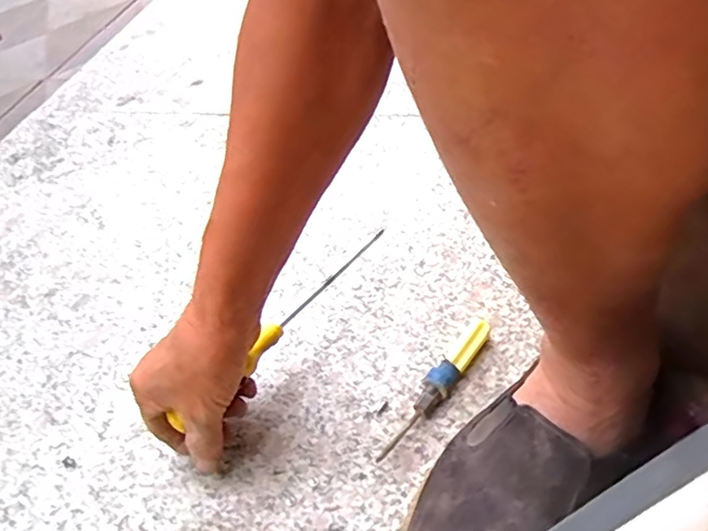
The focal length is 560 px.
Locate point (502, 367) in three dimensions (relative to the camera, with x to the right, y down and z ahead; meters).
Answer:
(0.121, 0.083, 0.459)

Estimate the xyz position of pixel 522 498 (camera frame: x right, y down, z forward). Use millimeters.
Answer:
(99, 137, 329)

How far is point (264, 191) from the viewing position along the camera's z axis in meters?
0.326

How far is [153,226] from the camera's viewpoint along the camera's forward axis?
623mm

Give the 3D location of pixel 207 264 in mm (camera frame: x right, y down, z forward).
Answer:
(-89, -1, 342)

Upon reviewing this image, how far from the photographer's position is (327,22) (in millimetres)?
289

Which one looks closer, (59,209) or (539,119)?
(539,119)

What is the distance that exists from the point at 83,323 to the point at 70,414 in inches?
3.87

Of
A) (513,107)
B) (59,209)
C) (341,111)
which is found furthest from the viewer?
(59,209)

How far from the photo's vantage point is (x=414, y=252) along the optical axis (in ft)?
1.849

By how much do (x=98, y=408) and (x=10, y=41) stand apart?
1206mm

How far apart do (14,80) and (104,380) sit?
3.265ft

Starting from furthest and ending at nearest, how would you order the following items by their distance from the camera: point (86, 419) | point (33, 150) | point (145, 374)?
1. point (33, 150)
2. point (86, 419)
3. point (145, 374)

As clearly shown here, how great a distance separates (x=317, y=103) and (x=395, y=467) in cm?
26.0

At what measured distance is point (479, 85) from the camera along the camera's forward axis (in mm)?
149

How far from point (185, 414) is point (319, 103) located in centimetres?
21.3

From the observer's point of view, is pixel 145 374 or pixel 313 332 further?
pixel 313 332

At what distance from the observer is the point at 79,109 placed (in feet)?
2.673

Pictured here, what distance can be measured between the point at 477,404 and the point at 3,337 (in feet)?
1.399

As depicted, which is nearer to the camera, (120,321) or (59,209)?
(120,321)

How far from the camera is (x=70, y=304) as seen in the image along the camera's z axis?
0.543 metres

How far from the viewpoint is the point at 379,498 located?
39.2 cm

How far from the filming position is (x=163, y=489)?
0.407m
